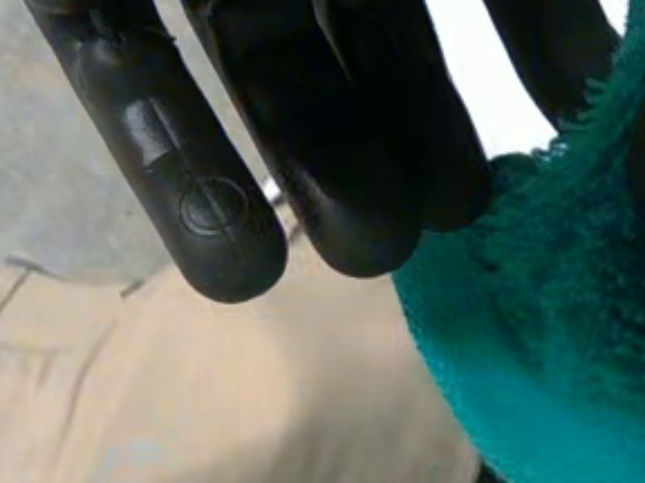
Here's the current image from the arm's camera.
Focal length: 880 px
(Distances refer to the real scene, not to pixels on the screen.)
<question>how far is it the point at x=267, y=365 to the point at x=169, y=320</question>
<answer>63 millimetres</answer>
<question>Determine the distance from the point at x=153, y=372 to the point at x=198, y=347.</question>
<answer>22 millimetres</answer>
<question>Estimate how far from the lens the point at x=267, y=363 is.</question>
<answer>228 millimetres</answer>
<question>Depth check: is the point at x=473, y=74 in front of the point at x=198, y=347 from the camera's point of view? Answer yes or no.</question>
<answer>No</answer>
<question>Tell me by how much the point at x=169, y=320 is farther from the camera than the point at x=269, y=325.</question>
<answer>43 millimetres</answer>
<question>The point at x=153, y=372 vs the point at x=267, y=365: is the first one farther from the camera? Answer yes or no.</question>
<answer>Yes</answer>
